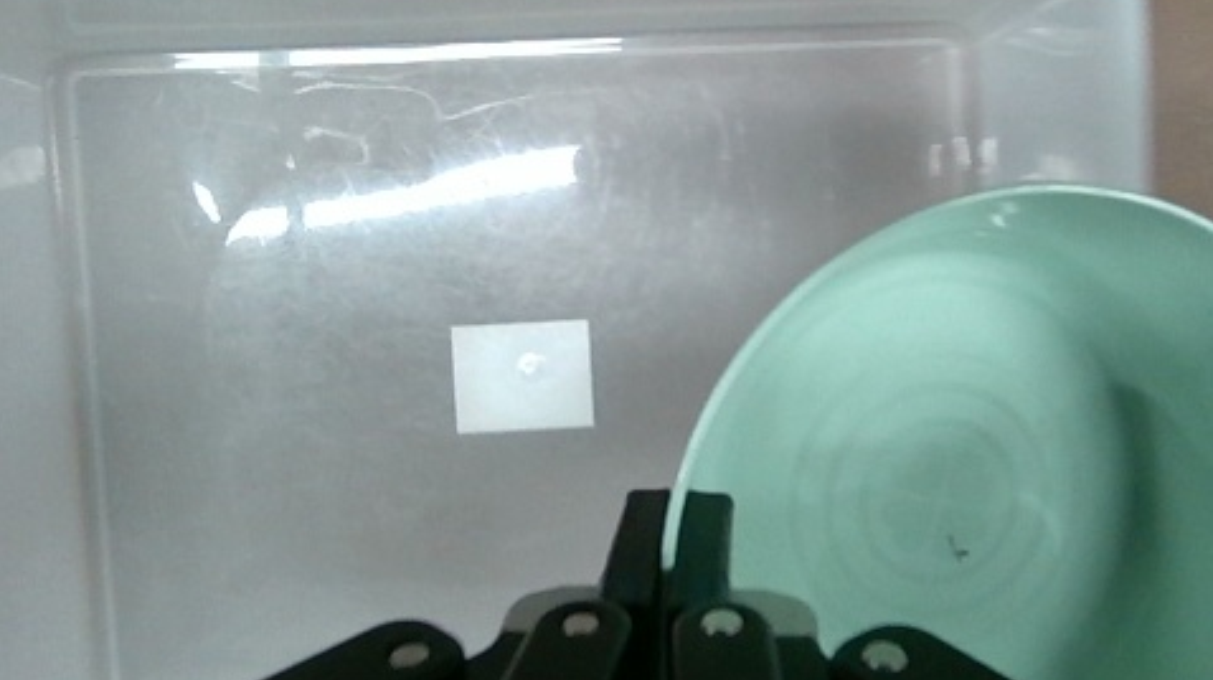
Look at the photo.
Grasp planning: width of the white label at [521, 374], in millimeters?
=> 45
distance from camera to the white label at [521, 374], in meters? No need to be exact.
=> 0.32
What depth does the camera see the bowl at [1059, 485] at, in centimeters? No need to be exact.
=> 19
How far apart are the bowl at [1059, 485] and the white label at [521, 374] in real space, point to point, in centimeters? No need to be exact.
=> 19
